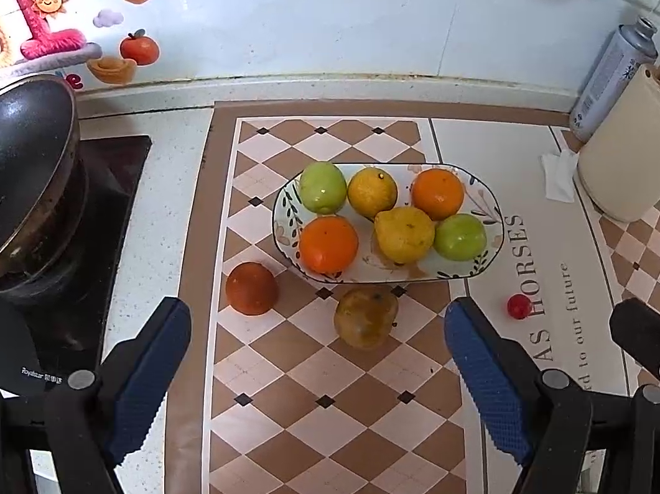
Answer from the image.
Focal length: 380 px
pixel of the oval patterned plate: (494, 222)
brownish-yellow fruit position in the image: (366, 317)
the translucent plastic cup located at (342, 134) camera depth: No translucent plastic cup visible
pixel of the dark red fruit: (252, 286)
